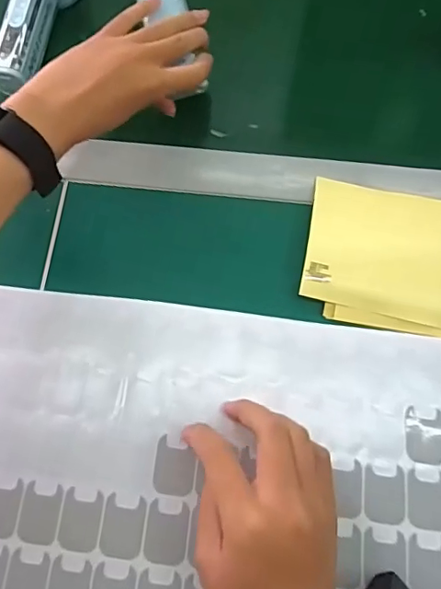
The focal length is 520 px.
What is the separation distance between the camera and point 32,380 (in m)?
0.361

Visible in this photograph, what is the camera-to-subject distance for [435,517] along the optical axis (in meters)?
0.355

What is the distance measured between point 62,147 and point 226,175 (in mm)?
161

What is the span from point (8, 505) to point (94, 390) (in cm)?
8.5

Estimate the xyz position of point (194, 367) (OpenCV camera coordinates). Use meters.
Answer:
(-0.019, 0.047, 0.361)

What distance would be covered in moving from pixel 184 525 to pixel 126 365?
0.335ft

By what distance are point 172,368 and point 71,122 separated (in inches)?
7.18

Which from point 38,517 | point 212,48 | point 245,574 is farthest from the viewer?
point 212,48

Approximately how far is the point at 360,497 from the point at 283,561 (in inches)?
3.66

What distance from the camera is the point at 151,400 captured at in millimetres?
355

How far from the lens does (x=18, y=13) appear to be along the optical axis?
15.79 inches

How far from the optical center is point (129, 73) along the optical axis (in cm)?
35.5

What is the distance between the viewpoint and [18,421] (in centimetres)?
35.5

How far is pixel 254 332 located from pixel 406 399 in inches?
4.32

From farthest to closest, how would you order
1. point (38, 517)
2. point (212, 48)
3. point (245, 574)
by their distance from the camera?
point (212, 48) > point (38, 517) > point (245, 574)

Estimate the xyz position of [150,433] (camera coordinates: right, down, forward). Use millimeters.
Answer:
(-46, 87, 351)

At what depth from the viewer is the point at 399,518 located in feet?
1.161

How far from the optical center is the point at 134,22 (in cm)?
38.4

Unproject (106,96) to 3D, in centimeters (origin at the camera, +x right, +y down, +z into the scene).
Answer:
(-8.2, -14.2, 35.4)

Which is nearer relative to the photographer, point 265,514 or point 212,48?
point 265,514

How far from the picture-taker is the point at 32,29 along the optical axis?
1.346 feet

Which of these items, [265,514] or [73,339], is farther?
[73,339]
